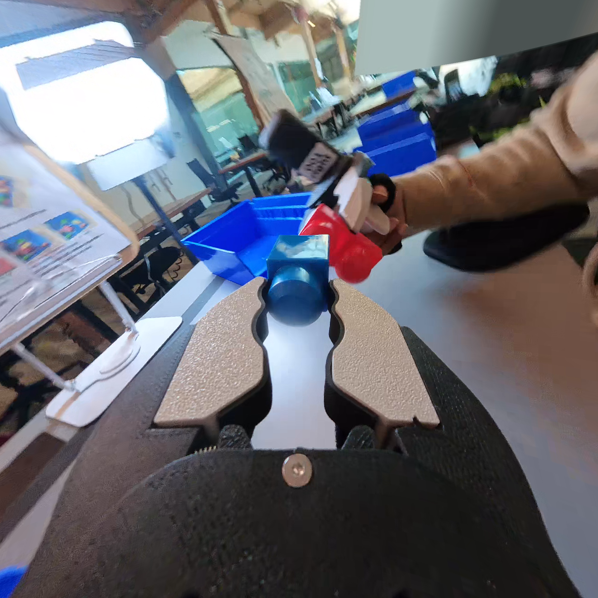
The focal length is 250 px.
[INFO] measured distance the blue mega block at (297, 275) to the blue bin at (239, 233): 0.614 m.
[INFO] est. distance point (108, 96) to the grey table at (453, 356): 0.748 m.
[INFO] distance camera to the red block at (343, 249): 0.189 m.
